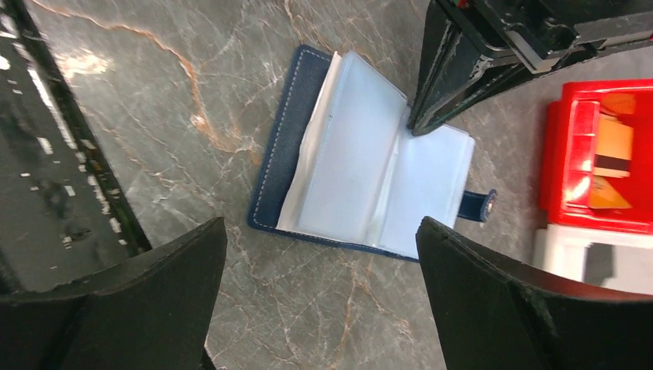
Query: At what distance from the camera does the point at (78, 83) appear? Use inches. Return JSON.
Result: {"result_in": 5.4}
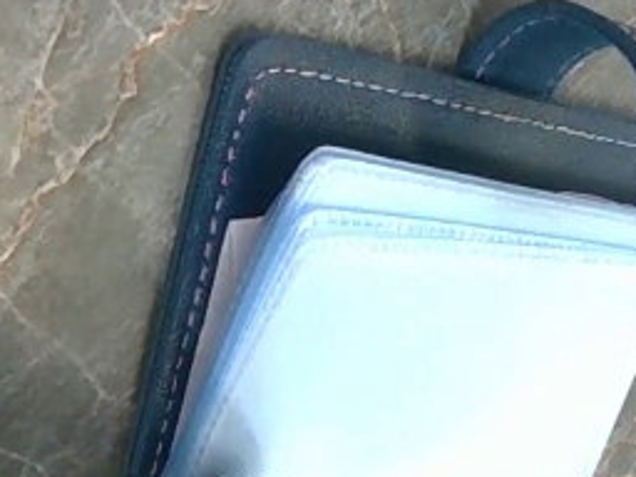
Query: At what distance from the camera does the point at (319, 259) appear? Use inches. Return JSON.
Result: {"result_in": 5.2}
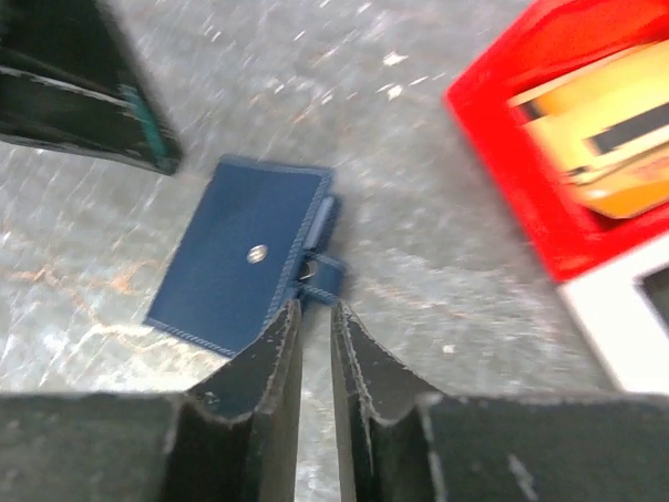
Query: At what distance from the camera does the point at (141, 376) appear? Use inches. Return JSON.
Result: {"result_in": 9.7}
